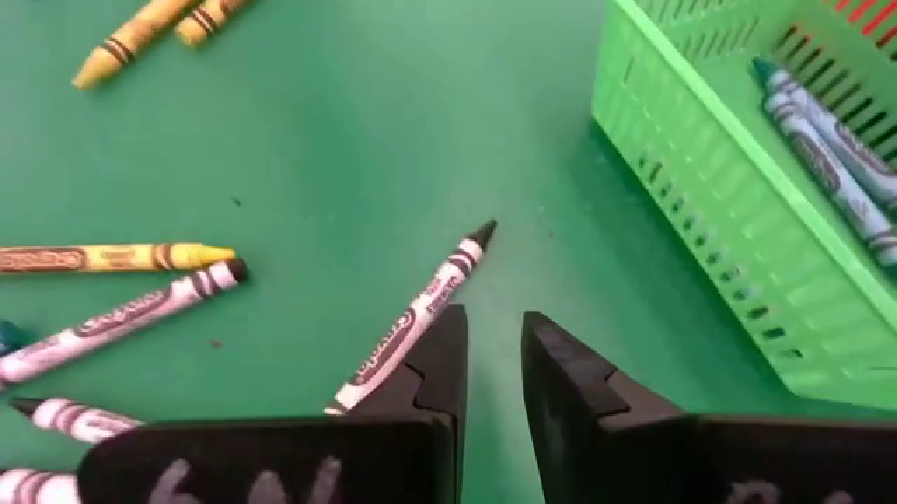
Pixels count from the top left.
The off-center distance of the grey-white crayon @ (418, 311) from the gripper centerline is 2.2 cm left.
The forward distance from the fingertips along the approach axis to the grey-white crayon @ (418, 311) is 3.6 cm.
